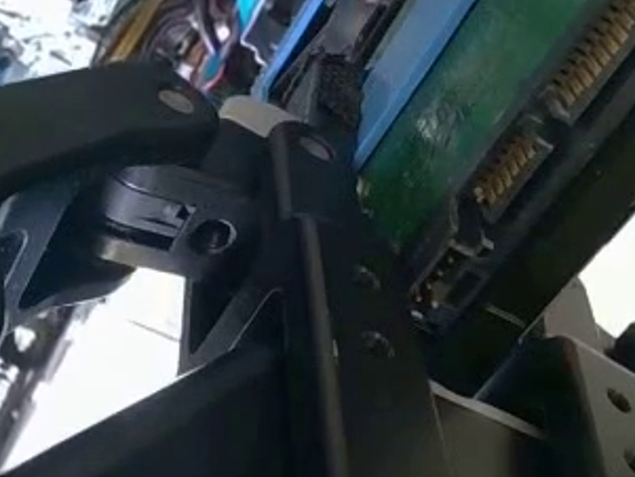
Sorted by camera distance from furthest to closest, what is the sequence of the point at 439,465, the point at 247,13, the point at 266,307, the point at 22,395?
1. the point at 22,395
2. the point at 247,13
3. the point at 266,307
4. the point at 439,465

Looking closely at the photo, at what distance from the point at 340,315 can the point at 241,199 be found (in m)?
0.029

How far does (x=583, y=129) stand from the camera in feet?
0.311

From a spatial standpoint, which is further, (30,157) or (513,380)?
(513,380)

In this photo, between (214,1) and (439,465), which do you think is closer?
(439,465)

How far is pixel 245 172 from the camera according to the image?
11.0 cm

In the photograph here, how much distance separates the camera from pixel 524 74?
0.330 ft

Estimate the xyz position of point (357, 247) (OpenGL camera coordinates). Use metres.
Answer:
(0.005, -0.001, -0.096)

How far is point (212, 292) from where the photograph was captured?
0.110 meters

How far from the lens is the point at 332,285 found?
0.286 feet

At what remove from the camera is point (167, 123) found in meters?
0.101

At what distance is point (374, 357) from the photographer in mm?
81

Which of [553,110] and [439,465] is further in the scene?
[553,110]

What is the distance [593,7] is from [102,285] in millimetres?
68

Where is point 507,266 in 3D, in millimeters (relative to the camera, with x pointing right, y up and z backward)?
(24, -4, -106)

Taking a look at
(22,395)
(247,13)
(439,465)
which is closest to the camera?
(439,465)

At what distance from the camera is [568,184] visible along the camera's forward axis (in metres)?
0.098

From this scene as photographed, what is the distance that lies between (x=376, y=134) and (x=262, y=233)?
0.098 ft

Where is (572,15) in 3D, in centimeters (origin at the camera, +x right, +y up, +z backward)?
(3.0, 2.6, -9.5)

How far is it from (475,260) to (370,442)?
1.59 inches

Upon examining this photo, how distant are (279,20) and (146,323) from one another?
0.364ft

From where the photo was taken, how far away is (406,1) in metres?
0.144

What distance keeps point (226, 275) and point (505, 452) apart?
0.042 meters
